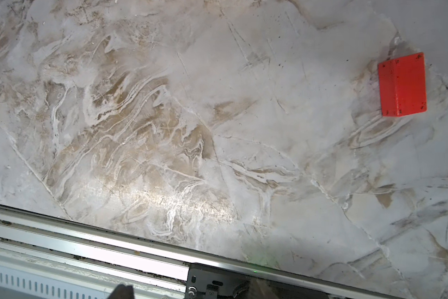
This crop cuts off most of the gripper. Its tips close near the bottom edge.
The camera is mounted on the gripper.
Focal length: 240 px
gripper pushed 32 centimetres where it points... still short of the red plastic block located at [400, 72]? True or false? false
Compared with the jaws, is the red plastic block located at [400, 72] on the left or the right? right
